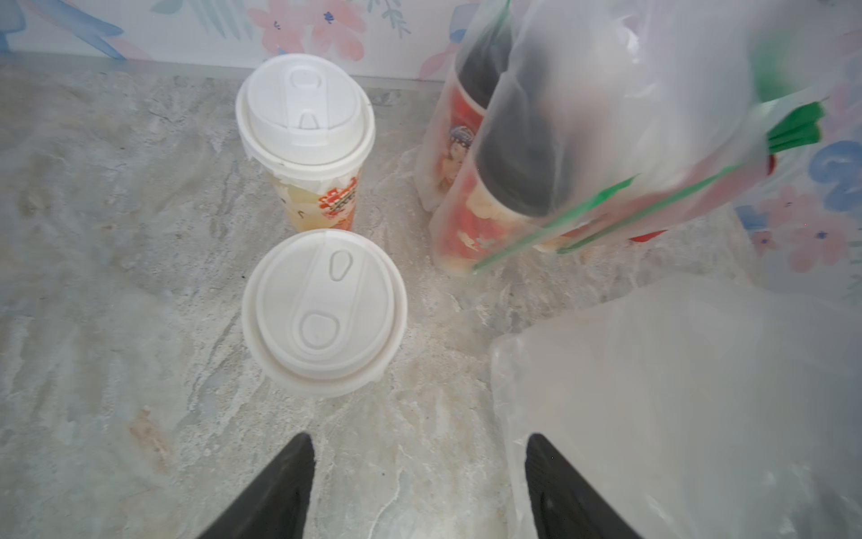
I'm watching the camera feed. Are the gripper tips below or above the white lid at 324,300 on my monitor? The gripper tips appear below the white lid at 324,300 in the image.
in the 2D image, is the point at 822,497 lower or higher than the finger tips The point at 822,497 is lower in the 2D image.
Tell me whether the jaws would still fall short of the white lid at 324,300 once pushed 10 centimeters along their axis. No.
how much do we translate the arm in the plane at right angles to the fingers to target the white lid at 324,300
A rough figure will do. 5 centimeters left and 1 centimeter up in the gripper's own frame.
